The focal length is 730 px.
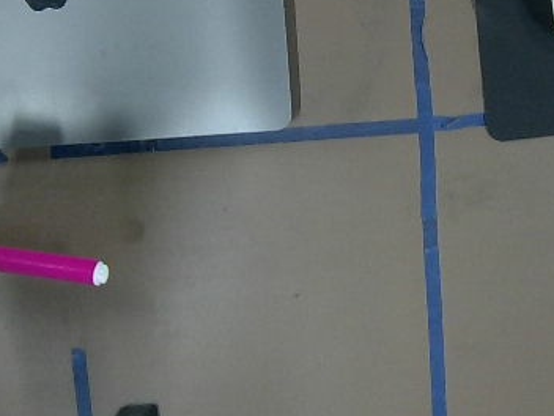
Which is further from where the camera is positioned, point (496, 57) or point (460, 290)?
point (460, 290)

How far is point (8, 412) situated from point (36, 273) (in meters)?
0.147

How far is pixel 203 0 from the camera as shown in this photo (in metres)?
0.469

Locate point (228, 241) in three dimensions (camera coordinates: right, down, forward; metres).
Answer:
(-0.032, 0.023, 0.505)

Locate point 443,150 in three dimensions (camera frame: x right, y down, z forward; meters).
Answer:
(0.111, -0.038, 0.483)

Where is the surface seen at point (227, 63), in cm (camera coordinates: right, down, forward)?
(-3.2, -9.4, 47.5)

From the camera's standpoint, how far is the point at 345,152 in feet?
1.599

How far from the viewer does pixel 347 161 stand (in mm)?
489

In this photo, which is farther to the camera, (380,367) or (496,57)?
(380,367)

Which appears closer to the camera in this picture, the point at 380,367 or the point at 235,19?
the point at 235,19

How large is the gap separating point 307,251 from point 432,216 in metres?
0.088

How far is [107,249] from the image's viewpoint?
0.512m

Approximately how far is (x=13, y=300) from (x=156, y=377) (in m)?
0.112

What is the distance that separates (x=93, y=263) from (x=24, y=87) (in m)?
0.134

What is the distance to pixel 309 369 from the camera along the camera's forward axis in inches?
20.45

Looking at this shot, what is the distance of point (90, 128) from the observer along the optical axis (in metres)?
0.491

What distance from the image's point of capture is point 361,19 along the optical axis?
1.540 ft

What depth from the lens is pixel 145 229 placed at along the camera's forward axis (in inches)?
19.98

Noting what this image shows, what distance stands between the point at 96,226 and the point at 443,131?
243 mm

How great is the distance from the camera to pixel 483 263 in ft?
1.628

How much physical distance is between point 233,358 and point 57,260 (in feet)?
0.476
